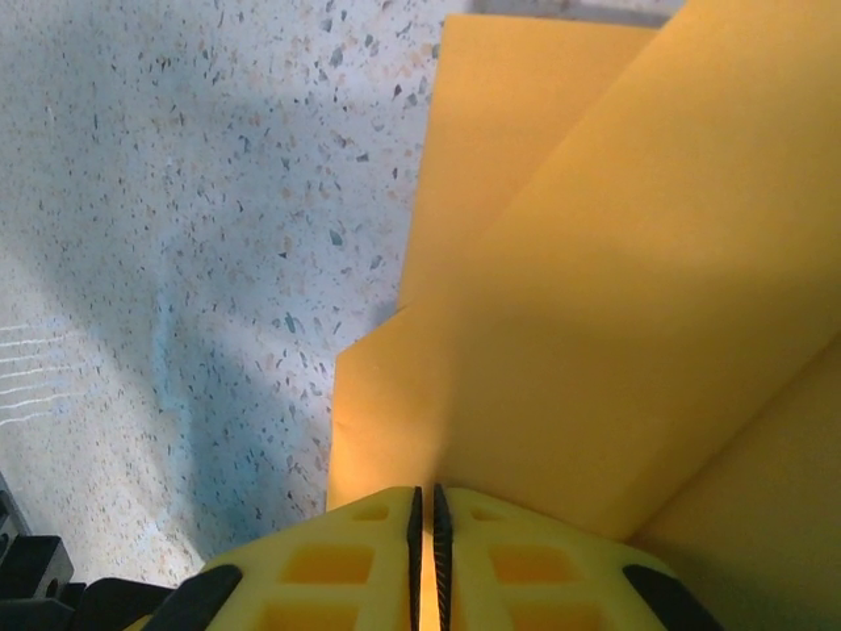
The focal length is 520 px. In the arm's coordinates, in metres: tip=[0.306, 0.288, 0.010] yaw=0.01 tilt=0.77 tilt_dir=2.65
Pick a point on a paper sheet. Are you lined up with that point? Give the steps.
Paper sheet: pixel (591, 329)
Spot straight below the gripper: (430, 511)
Error right in the image ~ 0.029 m
Error up in the image ~ 0.036 m
Image right, in the arm's axes = (cos(yaw), sin(yaw)) = (cos(0.01), sin(0.01)) = (1.000, 0.010)
Image up, in the arm's axes = (-sin(yaw), cos(yaw)) = (-0.010, 1.000)
Move = error right * image right + error up * image up = 0.029 * (1.000, 0.010) + 0.036 * (-0.010, 1.000) = (0.029, 0.036) m
Goal = tip + move = (0.306, 0.288) + (0.029, 0.036) = (0.335, 0.324) m
Distance to move = sqrt(0.029**2 + 0.036**2) = 0.046 m
Lined up (within 0.02 m)? 0.046 >= 0.02, so no
